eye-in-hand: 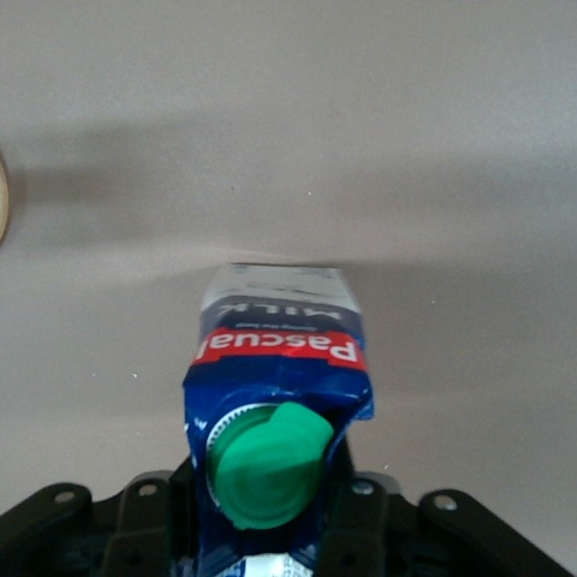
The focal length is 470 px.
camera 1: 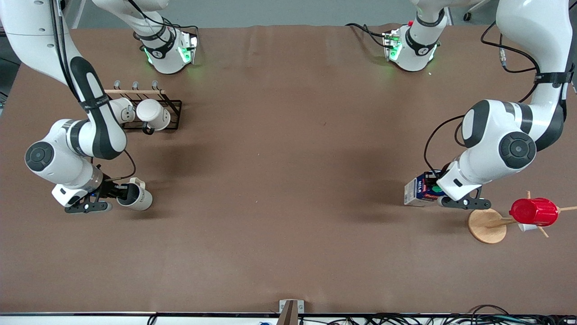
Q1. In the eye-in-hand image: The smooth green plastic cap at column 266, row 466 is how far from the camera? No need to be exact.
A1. 11 centimeters

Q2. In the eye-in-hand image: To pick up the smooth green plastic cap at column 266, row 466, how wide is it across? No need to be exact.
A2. 3 centimeters

